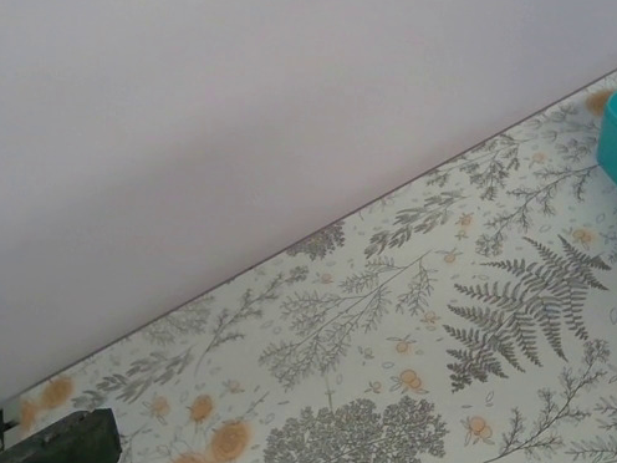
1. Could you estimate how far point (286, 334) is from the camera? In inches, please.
The depth of point (286, 334) is 17.4 inches.
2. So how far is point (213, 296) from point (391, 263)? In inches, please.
Taking depth into account, point (213, 296) and point (391, 263) are 6.4 inches apart.
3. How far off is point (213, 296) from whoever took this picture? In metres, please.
The camera sees point (213, 296) at a depth of 0.491 metres.
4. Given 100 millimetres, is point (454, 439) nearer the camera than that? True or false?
false
